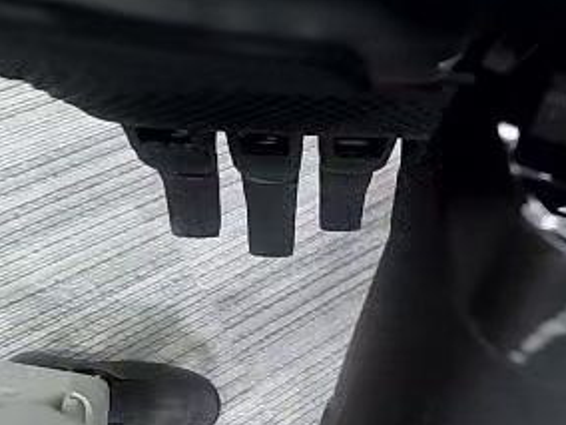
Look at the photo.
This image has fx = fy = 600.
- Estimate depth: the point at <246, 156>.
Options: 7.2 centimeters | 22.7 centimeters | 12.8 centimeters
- 12.8 centimeters
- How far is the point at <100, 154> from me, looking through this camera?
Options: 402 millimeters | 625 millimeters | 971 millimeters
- 625 millimeters
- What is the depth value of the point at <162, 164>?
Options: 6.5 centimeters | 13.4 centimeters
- 13.4 centimeters
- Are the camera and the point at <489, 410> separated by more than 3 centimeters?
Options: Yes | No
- Yes
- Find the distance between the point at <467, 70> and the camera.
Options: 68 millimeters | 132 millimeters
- 68 millimeters
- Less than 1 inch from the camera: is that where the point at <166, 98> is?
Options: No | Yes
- No
